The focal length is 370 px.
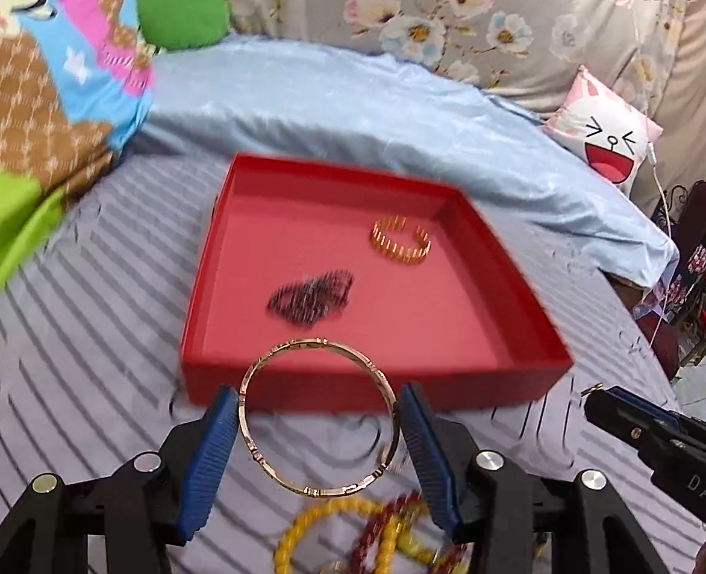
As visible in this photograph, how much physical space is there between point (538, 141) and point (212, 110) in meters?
0.88

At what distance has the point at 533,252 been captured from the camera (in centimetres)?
42.6

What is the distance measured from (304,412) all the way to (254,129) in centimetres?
40.2

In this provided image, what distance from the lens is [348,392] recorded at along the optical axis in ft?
0.62

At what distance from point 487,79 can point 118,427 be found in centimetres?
141.4

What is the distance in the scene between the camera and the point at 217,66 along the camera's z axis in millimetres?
657

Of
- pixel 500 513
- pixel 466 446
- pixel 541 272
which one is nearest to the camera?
pixel 500 513

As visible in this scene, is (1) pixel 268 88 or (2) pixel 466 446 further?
(1) pixel 268 88

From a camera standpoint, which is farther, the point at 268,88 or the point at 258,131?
the point at 268,88

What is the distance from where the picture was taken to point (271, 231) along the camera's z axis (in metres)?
0.32

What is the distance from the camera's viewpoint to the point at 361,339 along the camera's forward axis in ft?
0.83

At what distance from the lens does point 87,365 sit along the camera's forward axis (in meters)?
0.18

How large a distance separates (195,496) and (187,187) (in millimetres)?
349

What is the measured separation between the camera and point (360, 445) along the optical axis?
0.645 feet

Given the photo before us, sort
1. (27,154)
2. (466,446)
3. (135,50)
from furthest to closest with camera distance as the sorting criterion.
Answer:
(135,50), (27,154), (466,446)

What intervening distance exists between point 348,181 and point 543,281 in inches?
9.52

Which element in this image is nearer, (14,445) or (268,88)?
(14,445)

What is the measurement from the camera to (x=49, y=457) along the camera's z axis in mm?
131

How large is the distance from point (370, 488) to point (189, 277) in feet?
0.63

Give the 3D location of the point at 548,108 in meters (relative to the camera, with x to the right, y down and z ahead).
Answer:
(0.731, -0.645, 1.111)

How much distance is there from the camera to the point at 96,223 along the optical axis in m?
0.27

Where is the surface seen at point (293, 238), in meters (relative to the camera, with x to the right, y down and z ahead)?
(-0.052, -0.043, 0.320)

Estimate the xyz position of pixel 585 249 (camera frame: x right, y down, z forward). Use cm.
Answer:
(44.3, -7.1, 60.2)
